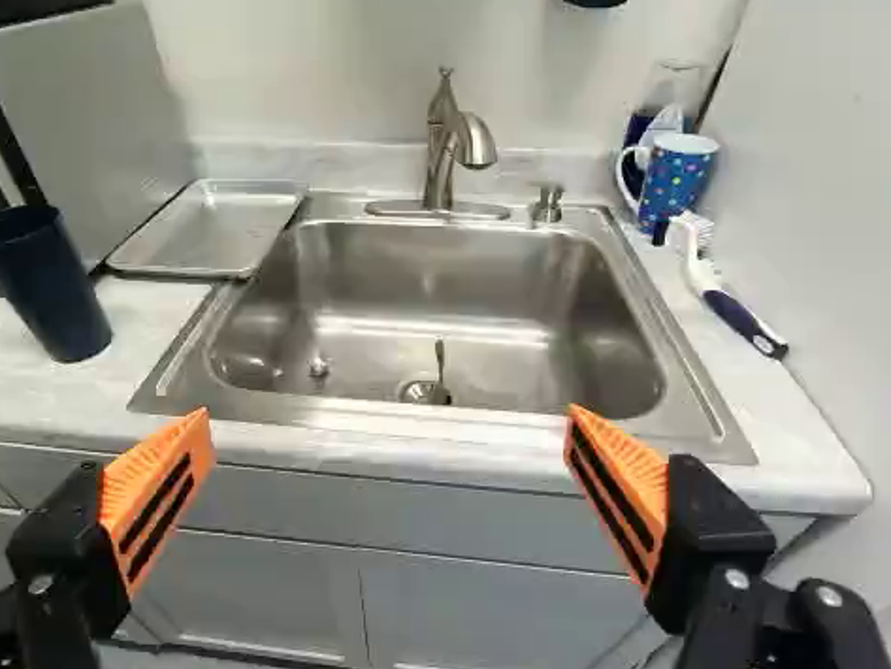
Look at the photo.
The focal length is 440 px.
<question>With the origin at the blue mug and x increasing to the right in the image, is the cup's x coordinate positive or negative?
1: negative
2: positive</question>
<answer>1: negative</answer>
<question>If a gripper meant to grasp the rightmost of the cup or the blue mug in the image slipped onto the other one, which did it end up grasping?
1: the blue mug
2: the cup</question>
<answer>2: the cup</answer>
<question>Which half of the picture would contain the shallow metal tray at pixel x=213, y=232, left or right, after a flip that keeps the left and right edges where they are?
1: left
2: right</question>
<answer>1: left</answer>
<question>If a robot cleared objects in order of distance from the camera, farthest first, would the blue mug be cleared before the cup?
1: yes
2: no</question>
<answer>1: yes</answer>
